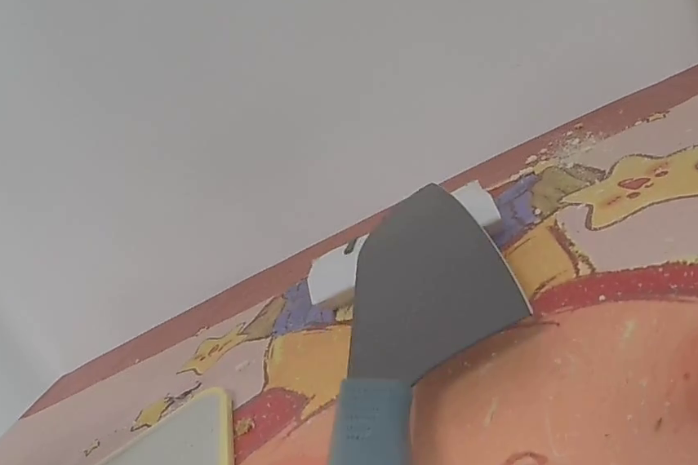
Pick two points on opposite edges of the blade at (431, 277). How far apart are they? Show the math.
Physical size ≈ 5.9 cm
Endpoints: (352, 324), (492, 241)
Size in the image = √((492 − 352)² + (324 − 241)²) = 163 px
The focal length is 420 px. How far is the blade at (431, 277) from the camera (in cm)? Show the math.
Depth = focal length × physical size / size in the image = 420 × 5.9 / 163 = 15.2 cm
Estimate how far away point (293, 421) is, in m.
0.17
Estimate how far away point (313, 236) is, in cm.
44.6
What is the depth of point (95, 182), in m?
0.46
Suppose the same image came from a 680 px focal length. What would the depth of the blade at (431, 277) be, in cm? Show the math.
Depth = focal length × physical size / size in the image = 680 × 5.9 / 163 = 24.6 cm
